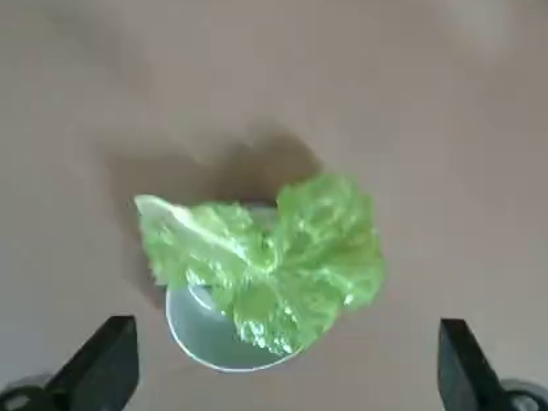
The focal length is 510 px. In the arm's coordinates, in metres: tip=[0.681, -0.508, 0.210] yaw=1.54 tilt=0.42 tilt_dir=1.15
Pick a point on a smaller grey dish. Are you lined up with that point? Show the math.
Smaller grey dish: at (215, 335)
Where the gripper would land: (192, 154)
Offset right in the picture ≈ 0.003 m
Offset up in the picture ≈ -0.129 m
Picture right, in the arm's axes = (cos(yaw), sin(yaw)) = (cos(1.54), sin(1.54)) = (0.031, 1.000)
Picture up, in the arm's axes = (-sin(yaw), cos(yaw)) = (-1.000, 0.031)
Move = offset right · picture right + offset up · picture up = 0.003 · (0.031, 1.000) + (-0.129) · (-1.000, 0.031) = (0.129, -0.001) m
Target = tip + move = (0.681, -0.508) + (0.129, -0.001) = (0.810, -0.509) m
Length of the move = √(0.129² + (-0.001)²) = 0.129 m
Lined up (within 0.02 m)? 0.129 ≥ 0.02, so no
